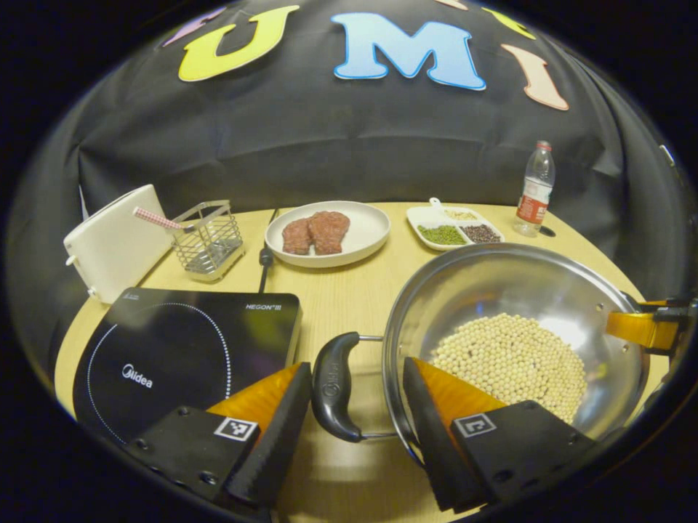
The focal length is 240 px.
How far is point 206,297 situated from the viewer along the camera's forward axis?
0.211 m

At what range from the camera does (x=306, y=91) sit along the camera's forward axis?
37.5 centimetres

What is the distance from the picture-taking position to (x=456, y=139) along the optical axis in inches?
16.92

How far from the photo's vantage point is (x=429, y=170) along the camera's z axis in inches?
19.03

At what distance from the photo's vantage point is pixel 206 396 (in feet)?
0.393

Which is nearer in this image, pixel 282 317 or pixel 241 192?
pixel 282 317

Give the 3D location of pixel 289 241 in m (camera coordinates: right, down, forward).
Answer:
(-0.102, -0.039, 0.384)

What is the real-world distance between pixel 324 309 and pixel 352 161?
1.271 ft

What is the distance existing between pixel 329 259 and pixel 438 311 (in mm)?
168

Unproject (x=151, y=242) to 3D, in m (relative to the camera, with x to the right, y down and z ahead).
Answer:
(-0.413, -0.048, 0.355)

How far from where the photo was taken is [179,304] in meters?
0.201

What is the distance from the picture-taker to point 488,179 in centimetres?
48.5

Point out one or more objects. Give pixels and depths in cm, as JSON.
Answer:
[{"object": "black induction cooktop", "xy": [177, 356], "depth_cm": 14.7}]

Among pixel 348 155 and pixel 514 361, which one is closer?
pixel 514 361

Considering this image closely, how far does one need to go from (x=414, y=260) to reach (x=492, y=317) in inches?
6.33

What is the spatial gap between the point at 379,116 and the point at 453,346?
505 millimetres

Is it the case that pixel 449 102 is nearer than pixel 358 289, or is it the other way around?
pixel 358 289

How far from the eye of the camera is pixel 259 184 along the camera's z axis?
0.511 metres
